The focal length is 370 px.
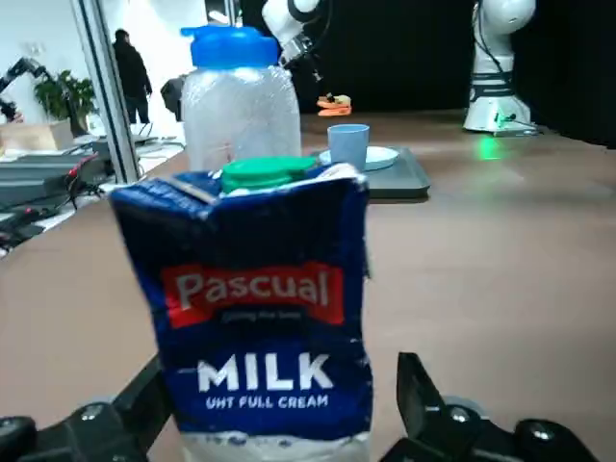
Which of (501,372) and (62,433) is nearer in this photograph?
(62,433)

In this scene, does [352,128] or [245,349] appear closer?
[245,349]

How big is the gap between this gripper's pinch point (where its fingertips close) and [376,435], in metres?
0.136

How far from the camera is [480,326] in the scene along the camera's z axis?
34.4cm

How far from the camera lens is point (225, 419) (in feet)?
0.421

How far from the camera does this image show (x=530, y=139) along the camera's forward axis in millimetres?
1103

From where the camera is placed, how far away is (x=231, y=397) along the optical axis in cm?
12.7

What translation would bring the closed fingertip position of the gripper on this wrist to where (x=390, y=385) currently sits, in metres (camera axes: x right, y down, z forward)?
(0.070, 0.065, 0.131)

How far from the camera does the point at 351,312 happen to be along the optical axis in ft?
0.368

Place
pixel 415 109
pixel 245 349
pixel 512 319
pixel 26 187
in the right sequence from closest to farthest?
pixel 245 349 < pixel 512 319 < pixel 26 187 < pixel 415 109

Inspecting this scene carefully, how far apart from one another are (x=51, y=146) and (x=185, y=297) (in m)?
1.529

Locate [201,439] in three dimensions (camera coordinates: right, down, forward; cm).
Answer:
(-3.8, 7.2, 13.1)

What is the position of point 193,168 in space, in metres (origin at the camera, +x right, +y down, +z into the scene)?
(-0.087, -0.051, 0.281)

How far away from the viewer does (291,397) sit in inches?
4.94

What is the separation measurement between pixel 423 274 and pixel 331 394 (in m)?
0.332

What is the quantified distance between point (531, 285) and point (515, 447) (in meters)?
0.363

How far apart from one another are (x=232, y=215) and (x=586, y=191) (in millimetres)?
771

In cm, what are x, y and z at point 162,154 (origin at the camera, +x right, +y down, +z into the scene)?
(-45.0, -25.0, 113.6)

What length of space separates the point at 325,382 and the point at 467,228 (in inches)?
18.74

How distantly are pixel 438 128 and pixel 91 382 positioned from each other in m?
1.313

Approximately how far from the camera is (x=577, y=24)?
1.071 meters

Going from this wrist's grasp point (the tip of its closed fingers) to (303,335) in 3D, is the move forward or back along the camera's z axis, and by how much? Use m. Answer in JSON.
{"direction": "back", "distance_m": 0.037}

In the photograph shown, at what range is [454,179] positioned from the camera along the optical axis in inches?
30.06

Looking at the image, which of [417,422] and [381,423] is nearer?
[417,422]

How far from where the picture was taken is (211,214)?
0.324 feet

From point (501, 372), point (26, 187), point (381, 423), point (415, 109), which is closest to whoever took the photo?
point (381, 423)

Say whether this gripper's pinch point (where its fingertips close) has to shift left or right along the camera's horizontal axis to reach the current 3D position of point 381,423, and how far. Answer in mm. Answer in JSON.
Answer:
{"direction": "right", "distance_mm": 58}
